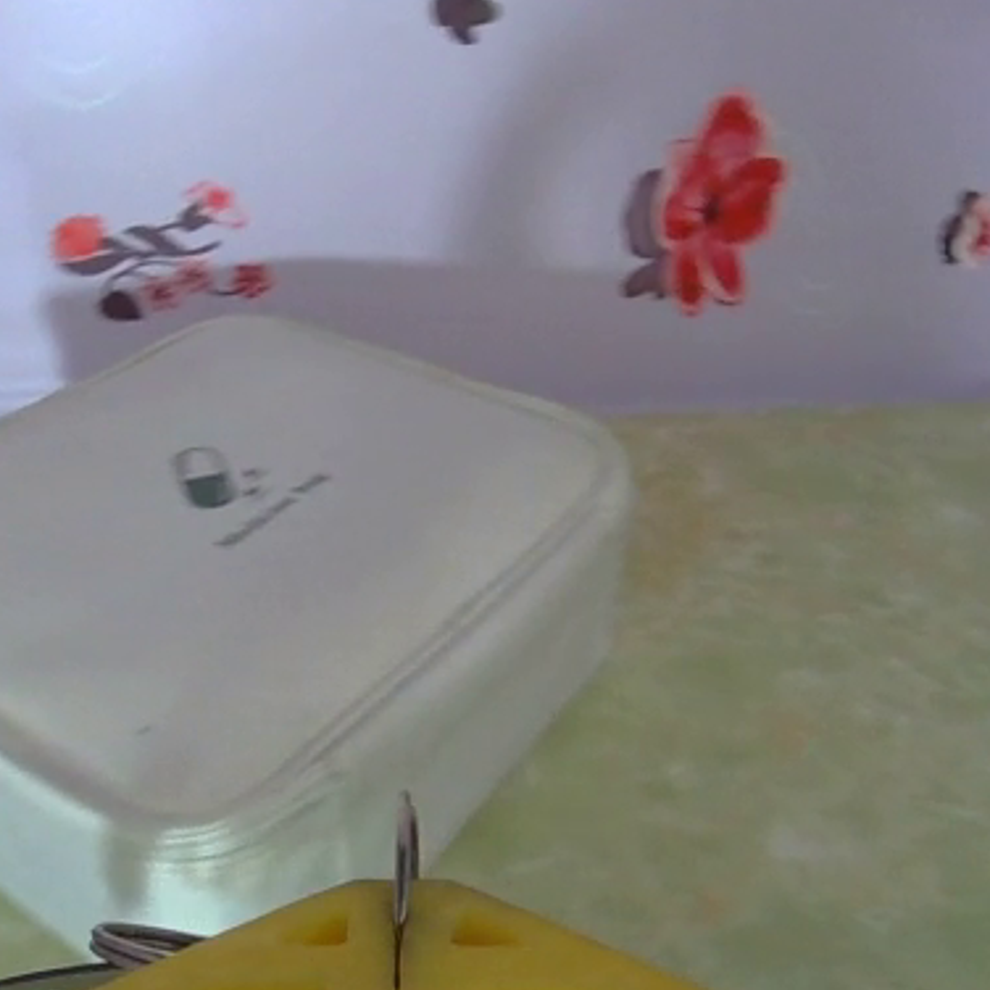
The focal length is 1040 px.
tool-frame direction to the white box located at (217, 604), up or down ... down
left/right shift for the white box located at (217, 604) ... left: 58 millimeters
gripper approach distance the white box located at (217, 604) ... 204 millimeters
